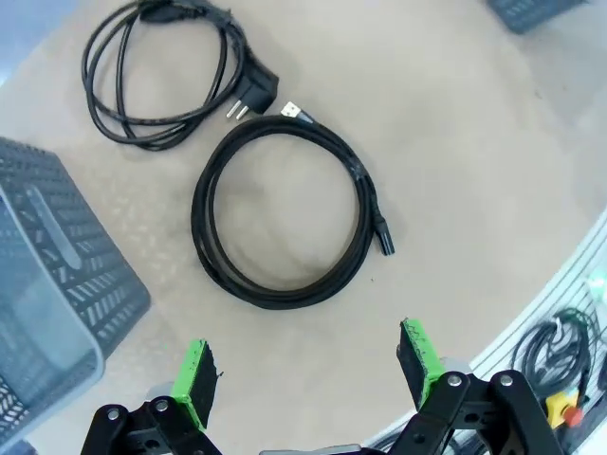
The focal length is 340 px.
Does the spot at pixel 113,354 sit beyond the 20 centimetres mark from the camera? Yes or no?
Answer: Yes
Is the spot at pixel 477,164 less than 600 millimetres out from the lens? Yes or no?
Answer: Yes
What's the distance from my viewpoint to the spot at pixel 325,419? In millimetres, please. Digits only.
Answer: 334
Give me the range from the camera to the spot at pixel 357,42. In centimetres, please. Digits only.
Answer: 29
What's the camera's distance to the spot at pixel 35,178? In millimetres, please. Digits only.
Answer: 217
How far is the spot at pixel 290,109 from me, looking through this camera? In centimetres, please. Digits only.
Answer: 28
